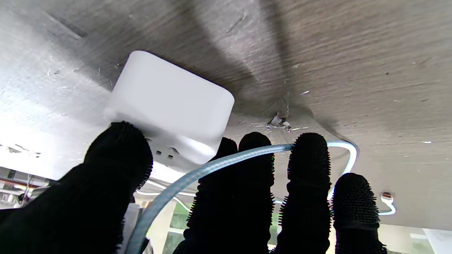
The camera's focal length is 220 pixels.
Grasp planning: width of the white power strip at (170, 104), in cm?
4.4 cm

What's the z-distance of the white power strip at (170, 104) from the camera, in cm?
8.8 cm

